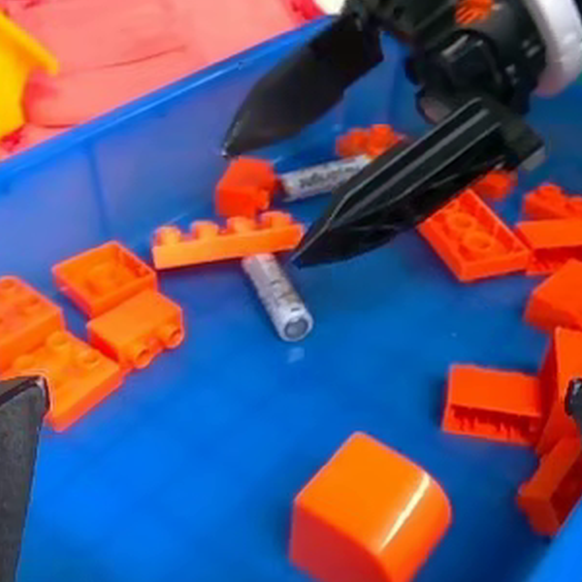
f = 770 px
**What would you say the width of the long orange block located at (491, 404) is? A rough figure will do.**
0.03 m

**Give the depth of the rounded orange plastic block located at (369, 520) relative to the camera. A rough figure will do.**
0.20 m

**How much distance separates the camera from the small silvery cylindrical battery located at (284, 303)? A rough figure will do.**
0.28 m

